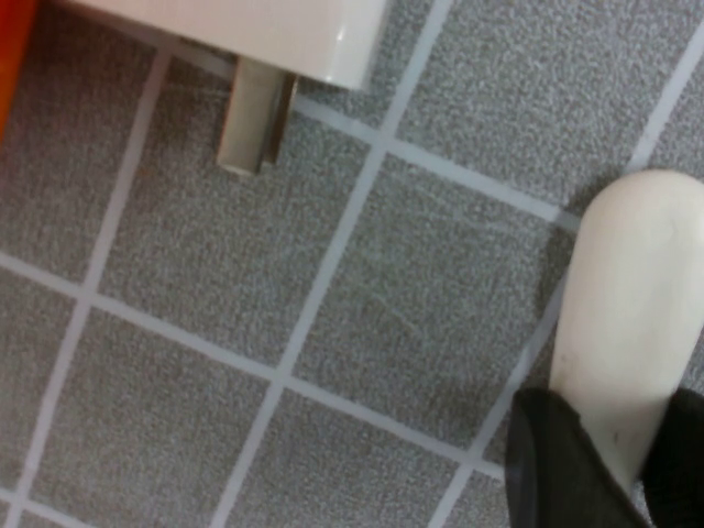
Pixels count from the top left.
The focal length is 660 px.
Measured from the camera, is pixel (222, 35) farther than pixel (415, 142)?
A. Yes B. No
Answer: B
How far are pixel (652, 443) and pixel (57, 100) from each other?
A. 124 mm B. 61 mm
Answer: A
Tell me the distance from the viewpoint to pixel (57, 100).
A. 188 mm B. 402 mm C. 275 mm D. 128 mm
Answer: D
